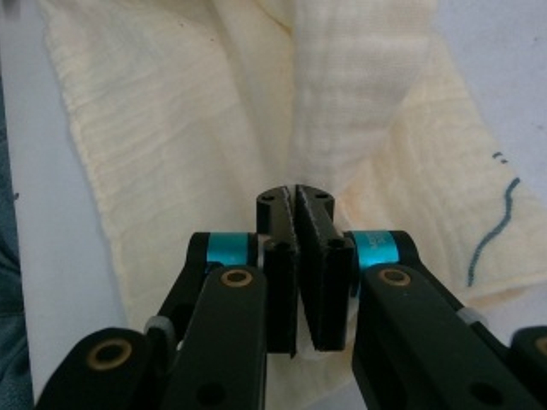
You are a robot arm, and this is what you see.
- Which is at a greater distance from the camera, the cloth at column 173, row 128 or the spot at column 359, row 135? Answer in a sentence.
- Out of the cloth at column 173, row 128 and the spot at column 359, row 135, the one further from the camera is the cloth at column 173, row 128.
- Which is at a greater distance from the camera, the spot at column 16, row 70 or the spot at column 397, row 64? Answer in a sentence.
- Out of the spot at column 16, row 70 and the spot at column 397, row 64, the one further from the camera is the spot at column 16, row 70.
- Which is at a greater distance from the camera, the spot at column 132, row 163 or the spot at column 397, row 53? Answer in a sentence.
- Out of the spot at column 132, row 163 and the spot at column 397, row 53, the one further from the camera is the spot at column 132, row 163.
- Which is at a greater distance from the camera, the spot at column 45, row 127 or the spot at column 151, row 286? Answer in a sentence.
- Out of the spot at column 45, row 127 and the spot at column 151, row 286, the one further from the camera is the spot at column 45, row 127.
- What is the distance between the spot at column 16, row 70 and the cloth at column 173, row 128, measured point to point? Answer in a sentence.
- Measured point to point, the spot at column 16, row 70 and the cloth at column 173, row 128 are 10.0 centimetres apart.
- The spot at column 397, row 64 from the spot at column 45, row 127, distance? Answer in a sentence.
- As the crow flies, the spot at column 397, row 64 to the spot at column 45, row 127 is 14.8 centimetres.
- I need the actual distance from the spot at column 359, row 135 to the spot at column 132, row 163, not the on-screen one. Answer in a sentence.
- The distance separating the spot at column 359, row 135 and the spot at column 132, row 163 is roughly 8.8 centimetres.
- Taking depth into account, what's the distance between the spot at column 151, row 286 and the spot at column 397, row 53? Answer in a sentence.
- The vector from the spot at column 151, row 286 to the spot at column 397, row 53 has a length of 10.8 centimetres.
